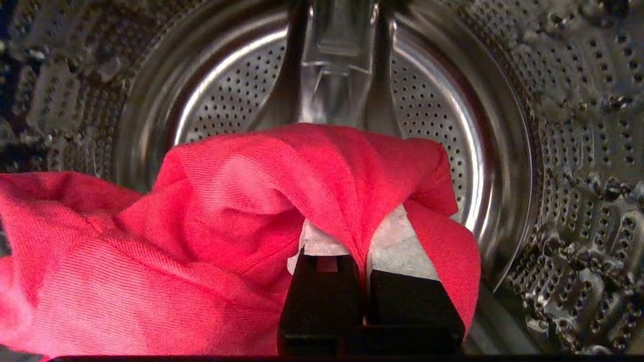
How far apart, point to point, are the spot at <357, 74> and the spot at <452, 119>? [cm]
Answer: 14.5 cm
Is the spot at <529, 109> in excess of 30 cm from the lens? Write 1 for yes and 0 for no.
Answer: 1
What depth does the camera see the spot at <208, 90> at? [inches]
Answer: 18.1 in
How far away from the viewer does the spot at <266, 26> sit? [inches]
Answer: 17.3 in
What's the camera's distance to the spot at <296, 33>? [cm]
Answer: 44.5 cm
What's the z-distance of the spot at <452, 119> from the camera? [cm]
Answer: 44.9 cm
